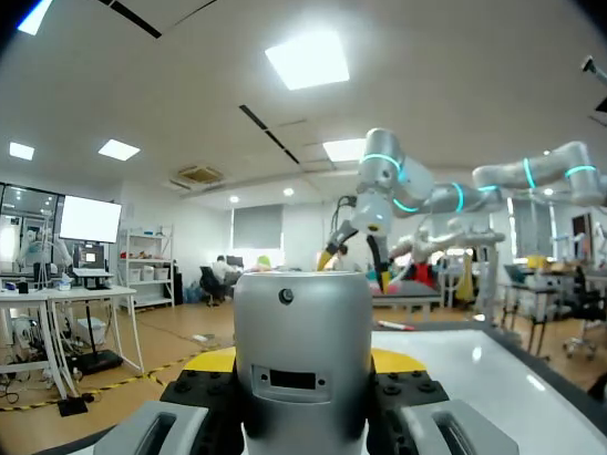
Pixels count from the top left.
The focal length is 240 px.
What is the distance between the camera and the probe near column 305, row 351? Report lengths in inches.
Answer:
2.6
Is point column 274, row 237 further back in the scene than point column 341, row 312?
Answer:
Yes.
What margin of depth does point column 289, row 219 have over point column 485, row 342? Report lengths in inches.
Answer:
193.3
